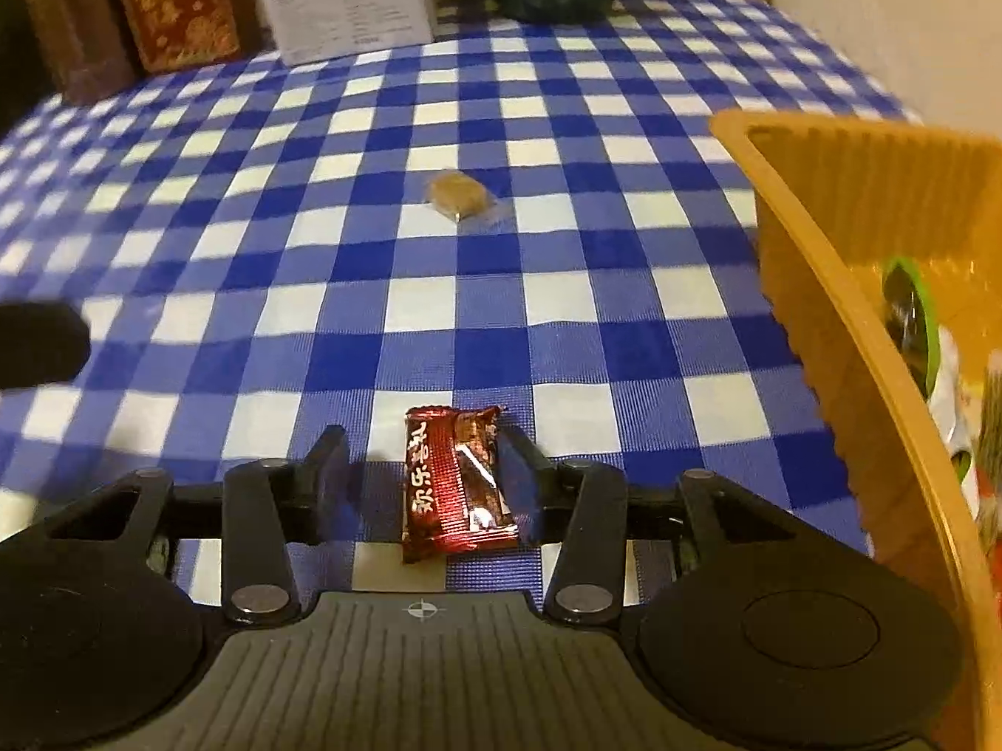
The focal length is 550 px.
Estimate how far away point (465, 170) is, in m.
0.289
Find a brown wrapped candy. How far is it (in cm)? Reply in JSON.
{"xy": [460, 194], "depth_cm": 25.7}
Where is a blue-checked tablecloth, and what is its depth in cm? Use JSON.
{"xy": [607, 107], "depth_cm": 32.1}
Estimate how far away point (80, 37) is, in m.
0.424
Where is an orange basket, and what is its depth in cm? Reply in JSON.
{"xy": [866, 255], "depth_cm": 19.8}
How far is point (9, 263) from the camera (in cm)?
29.4
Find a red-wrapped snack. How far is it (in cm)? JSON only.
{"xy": [456, 482], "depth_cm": 13.6}
